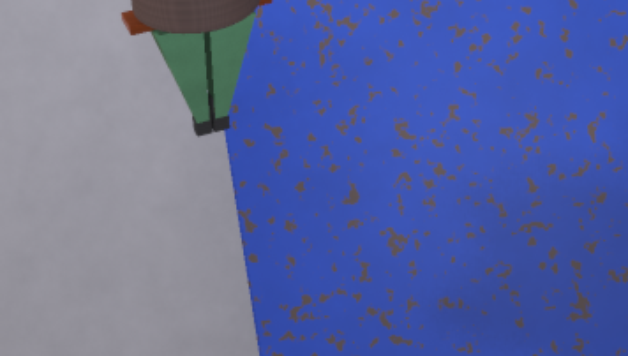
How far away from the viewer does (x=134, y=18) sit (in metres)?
0.693

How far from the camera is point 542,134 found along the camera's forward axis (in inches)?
33.35

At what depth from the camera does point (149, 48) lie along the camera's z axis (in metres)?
1.810

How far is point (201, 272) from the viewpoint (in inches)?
71.39
